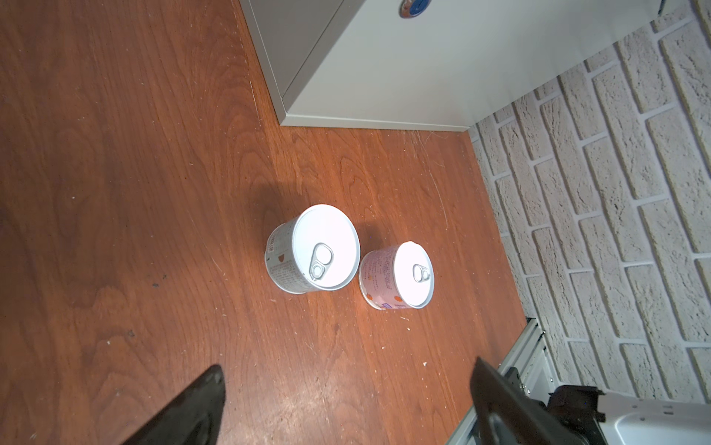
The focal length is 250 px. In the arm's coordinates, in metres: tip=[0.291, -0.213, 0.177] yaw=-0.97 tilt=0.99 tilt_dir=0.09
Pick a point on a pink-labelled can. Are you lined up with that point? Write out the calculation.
Pink-labelled can: at (396, 277)
Spot straight below the gripper: (232, 350)
Offset right in the image ≈ 0.149 m
Offset up in the image ≈ 0.067 m
Image right, in the arm's axes = (cos(yaw), sin(yaw)) = (cos(-0.97), sin(-0.97)) = (0.565, -0.825)
Image up, in the arm's axes = (-sin(yaw), cos(yaw)) = (0.825, 0.565)
Move = offset right * image right + offset up * image up = 0.149 * (0.565, -0.825) + 0.067 * (0.825, 0.565) = (0.139, -0.085) m
New position = tip + move = (0.291, -0.213) + (0.139, -0.085) = (0.430, -0.298) m
Distance to move = sqrt(0.139^2 + (-0.085)^2) = 0.163 m
Lined up (within 0.02 m)? 0.163 >= 0.02, so no
